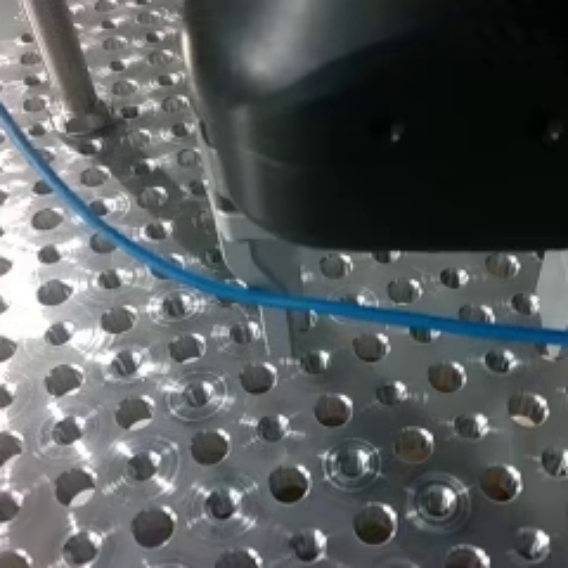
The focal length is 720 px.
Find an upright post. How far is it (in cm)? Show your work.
Pixel: (55, 53)
Endpoints: (47, 70), (83, 59)
Span in the image = √((83 − 47)² + (70 − 59)²) = 38 px
Real span ≈ 1.1 cm
Depth = focal length × real span / span in the image = 720 × 1.1 / 38 = 20.8 cm
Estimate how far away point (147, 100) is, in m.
0.24
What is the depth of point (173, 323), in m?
0.18
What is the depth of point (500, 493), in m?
0.16
